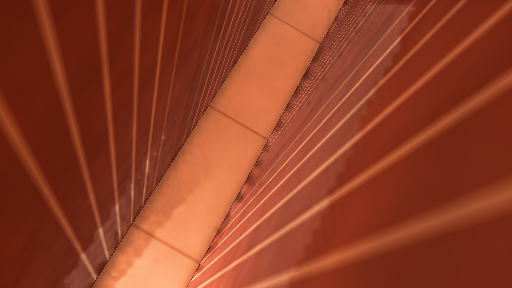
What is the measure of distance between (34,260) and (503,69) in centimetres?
78.8

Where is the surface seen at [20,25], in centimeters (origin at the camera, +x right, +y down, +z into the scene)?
(-19.0, -9.5, 38.6)

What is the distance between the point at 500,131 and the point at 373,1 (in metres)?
0.932

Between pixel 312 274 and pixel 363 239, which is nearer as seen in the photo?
pixel 363 239

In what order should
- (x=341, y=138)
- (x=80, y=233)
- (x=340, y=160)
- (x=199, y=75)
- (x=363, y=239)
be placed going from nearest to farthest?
(x=363, y=239)
(x=340, y=160)
(x=341, y=138)
(x=80, y=233)
(x=199, y=75)

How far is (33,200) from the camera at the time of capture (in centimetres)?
64.1

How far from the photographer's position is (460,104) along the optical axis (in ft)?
0.915

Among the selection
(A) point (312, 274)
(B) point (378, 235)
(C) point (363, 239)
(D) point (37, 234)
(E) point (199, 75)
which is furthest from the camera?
(E) point (199, 75)

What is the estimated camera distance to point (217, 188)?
1.942m

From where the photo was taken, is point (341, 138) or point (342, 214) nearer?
point (342, 214)

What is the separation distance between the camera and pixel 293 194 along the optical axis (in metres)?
0.662

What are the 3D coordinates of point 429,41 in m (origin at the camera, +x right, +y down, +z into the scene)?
(0.153, -0.091, 0.423)

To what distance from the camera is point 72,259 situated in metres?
1.112

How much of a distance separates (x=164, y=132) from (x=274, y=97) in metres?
0.892

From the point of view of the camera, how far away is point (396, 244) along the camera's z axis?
25.6cm

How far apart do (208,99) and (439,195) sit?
174.6 cm

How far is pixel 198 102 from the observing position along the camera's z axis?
170.3 centimetres

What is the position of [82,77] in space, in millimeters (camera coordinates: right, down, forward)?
(-206, -79, 567)

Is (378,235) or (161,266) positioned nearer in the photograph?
(378,235)

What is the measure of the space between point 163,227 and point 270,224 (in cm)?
120.2

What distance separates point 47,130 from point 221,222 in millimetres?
1383

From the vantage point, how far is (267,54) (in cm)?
223.8

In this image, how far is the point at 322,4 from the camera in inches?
95.65
